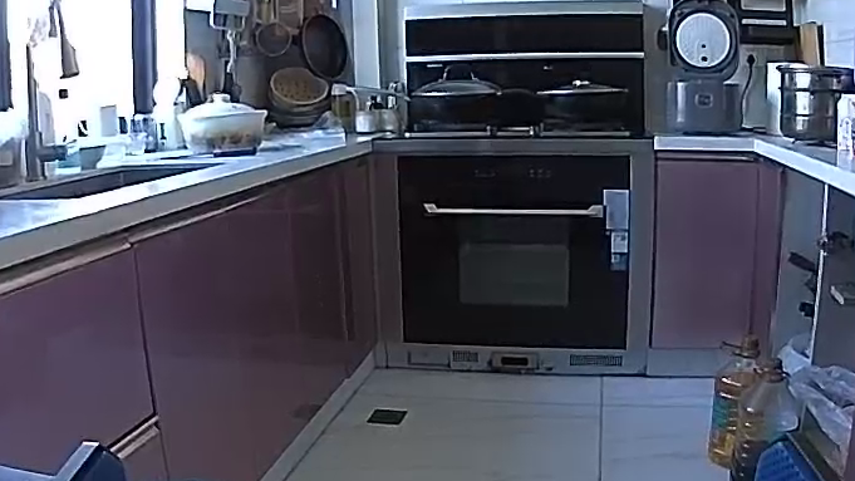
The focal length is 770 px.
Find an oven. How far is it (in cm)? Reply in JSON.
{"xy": [511, 246], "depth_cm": 248.4}
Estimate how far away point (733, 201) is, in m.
2.29
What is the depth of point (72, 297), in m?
1.04
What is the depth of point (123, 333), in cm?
117.0
